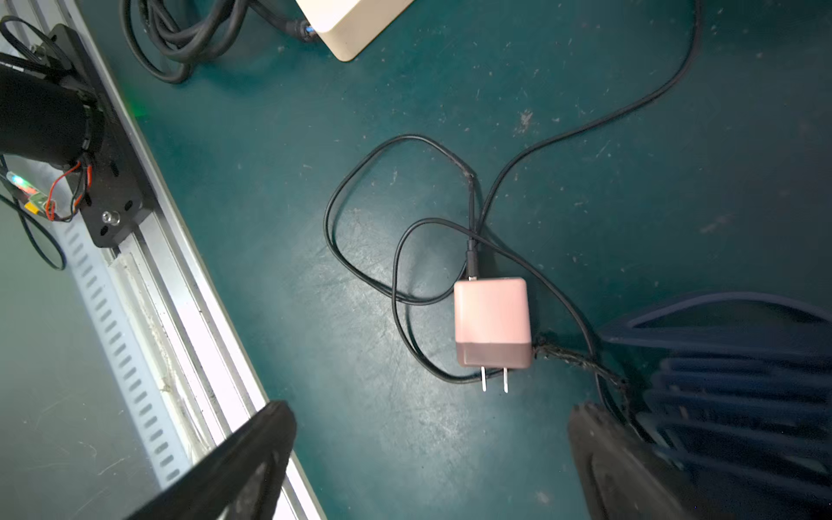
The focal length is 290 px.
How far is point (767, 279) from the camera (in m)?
0.154
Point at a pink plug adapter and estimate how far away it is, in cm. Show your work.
Position in the image: (489, 302)
Edges: (455, 337), (530, 332)
Span in pixels = sqrt((530 - 455)^2 + (337 - 332)^2) = 75 px
Physical span: about 4.1 cm
Distance from the camera = focal length * physical span / span in pixels = 290 * 4.1 / 75 = 15.9 cm
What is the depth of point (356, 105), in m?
0.213
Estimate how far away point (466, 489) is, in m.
0.188
